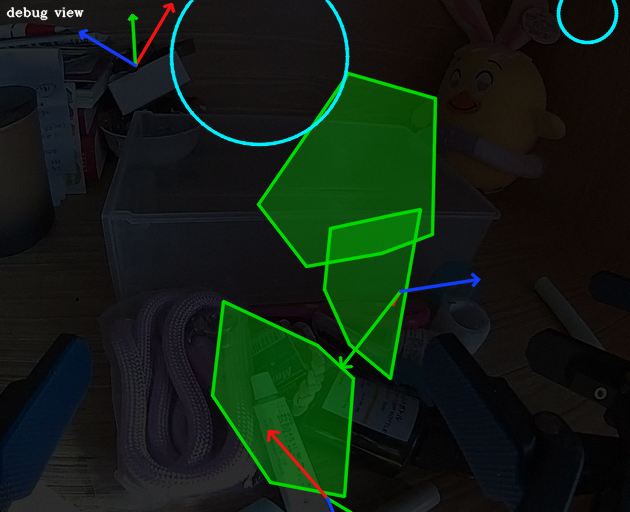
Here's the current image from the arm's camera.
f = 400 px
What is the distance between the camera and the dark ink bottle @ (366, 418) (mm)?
roughly 164 mm

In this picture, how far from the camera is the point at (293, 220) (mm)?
roughly 228 mm

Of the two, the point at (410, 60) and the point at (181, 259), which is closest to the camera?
the point at (181, 259)

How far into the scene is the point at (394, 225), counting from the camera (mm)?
roughly 248 mm

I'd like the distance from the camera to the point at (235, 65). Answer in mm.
roughly 423 mm

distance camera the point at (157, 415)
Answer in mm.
roughly 161 mm

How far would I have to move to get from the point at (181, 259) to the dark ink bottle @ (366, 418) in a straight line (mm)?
roughly 131 mm

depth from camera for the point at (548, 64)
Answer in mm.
roughly 418 mm

